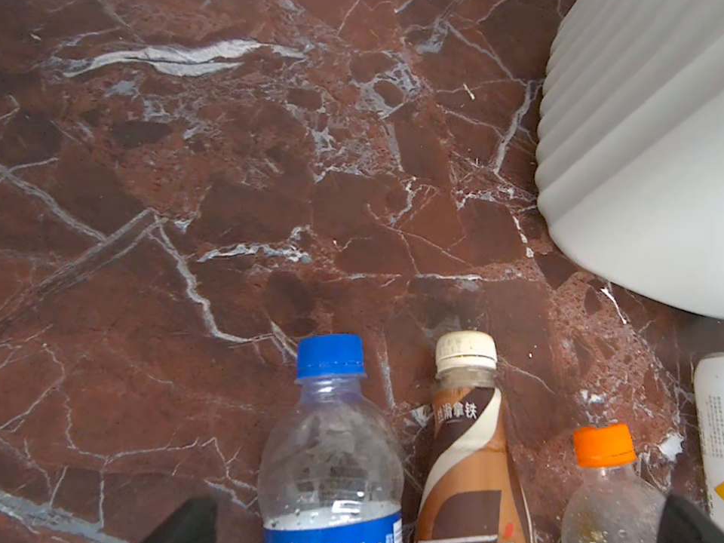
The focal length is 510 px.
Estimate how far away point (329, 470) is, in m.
0.199
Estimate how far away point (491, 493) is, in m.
0.230
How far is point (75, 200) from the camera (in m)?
0.245
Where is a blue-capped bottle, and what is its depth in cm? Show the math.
Position in the image: (330, 474)
Opposite edges: (262, 514), (400, 513)
Span in pixels = √((400 - 262)² + (514 - 513)²) = 138 px
Real span ≈ 5.5 cm
Distance = focal length · real span / span in pixels = 510 · 5.5 / 138 = 20.3 cm
